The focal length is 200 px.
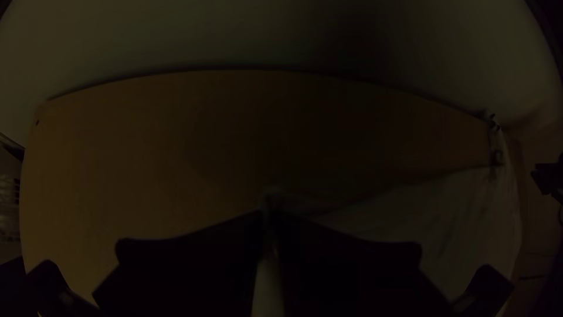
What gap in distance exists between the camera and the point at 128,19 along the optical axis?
3.74 inches

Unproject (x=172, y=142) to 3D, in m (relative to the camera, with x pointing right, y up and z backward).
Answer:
(-0.067, 0.013, -0.131)

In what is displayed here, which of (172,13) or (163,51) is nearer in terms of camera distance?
(172,13)

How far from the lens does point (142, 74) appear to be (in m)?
0.15

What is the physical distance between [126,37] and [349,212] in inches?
8.46

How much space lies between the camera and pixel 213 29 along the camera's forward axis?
0.13 meters

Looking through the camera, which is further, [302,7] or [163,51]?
[163,51]

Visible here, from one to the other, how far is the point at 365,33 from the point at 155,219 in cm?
21.7

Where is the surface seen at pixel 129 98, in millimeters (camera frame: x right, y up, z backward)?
(-118, 53, -136)

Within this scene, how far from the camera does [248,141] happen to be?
0.14 m

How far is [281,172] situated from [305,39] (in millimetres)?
112

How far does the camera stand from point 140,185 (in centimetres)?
12.0

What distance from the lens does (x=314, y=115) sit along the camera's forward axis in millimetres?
149

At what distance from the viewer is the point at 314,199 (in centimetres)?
12.3

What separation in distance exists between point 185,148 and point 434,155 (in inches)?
9.00

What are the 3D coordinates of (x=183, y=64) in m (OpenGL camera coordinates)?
(-0.077, 0.086, -0.156)

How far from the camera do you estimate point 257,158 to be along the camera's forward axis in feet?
0.44

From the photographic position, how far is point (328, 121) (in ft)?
0.49

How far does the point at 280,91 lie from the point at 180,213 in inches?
4.50

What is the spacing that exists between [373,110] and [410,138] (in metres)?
0.05
